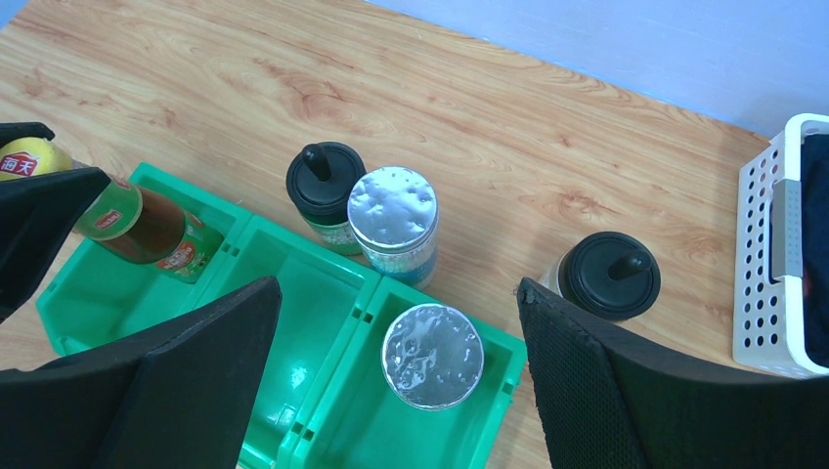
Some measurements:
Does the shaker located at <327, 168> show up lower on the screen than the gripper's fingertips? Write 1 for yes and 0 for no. 0.
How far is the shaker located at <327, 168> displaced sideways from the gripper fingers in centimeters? 5 cm left.
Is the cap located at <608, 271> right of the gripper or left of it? Right.
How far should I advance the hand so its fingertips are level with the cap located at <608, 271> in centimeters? 8 cm.
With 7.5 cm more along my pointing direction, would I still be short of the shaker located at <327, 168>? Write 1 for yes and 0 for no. 1
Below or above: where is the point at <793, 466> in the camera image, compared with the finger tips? Below.
